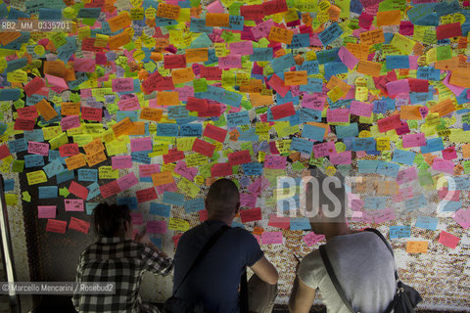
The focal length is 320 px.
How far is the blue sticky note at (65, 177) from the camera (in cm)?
235.5
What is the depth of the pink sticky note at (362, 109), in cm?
211.9
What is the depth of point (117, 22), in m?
2.137
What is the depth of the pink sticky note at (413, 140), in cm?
213.9
